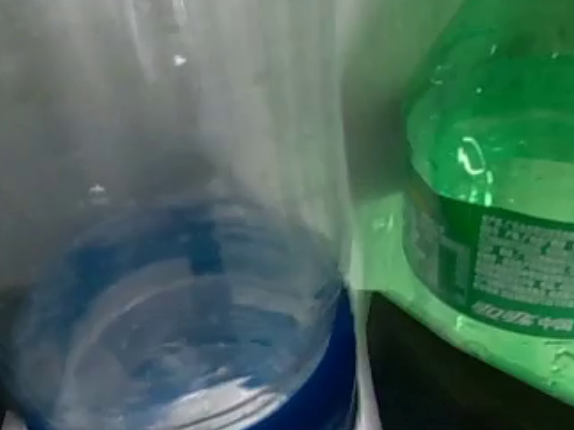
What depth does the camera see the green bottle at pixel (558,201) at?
About 13 cm from the camera.
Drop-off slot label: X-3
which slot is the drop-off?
Slot X-3
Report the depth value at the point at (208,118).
It's about 14 cm away.
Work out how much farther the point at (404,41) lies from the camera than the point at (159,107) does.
The point at (404,41) is farther by 2 cm.
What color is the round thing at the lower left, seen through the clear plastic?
It's blue.
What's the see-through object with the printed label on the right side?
It's a plastic drink bottle.
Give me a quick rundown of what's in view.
A translucent green bottle with a printed label is on the right, cut off by the frame edge. Clear, shiny plastic fills the left side, with a round blue shape at the bottom. The lower right corner is dark.
